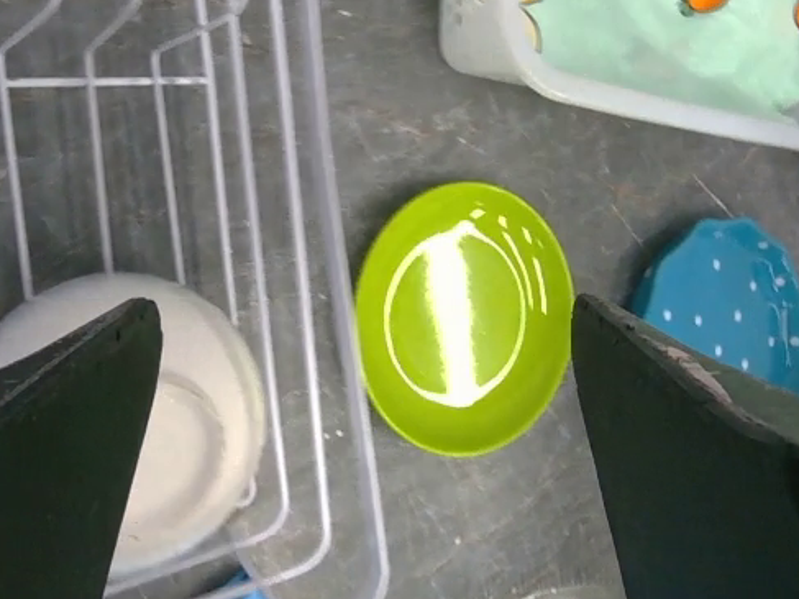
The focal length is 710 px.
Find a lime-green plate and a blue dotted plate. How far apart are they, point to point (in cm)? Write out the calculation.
Lime-green plate: at (465, 289), depth ≈ 40.7 cm
Blue dotted plate: at (721, 294), depth ≈ 51.3 cm
Offset in the image plane ≈ 20.1 cm
Depth offset = 51.3 - 40.7 = 10.6 cm
Total distance = √(offset in the image plane² + depth offset²) = √(20.1² + 10.6²) = 22.7 cm
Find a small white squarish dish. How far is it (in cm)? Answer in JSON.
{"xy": [204, 440], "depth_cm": 24.6}
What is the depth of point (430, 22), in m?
0.408
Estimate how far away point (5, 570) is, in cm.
8.6
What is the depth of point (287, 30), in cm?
36.5
